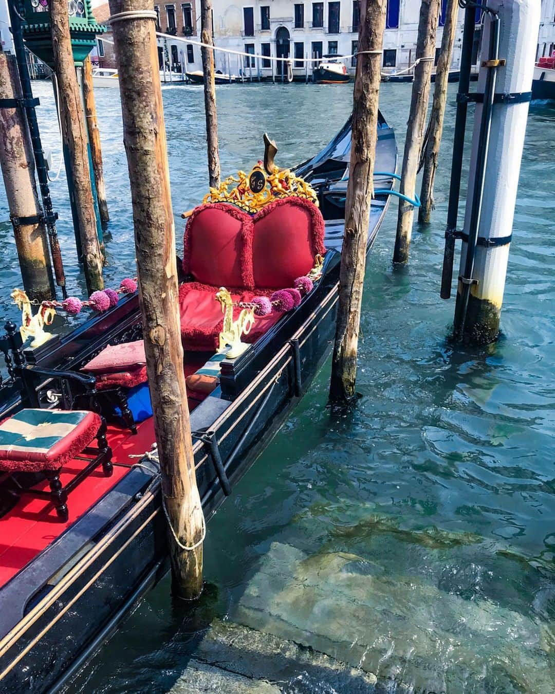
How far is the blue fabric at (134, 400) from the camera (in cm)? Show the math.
Opposite edges: (137, 386), (137, 423)
Real size ≈ 19.8 cm
Apparent size = 423 - 386 = 37 px
Focal length ≈ 620 px
Depth = focal length * real size / apparent size = 620 * 19.8 / 37 = 331.8 cm
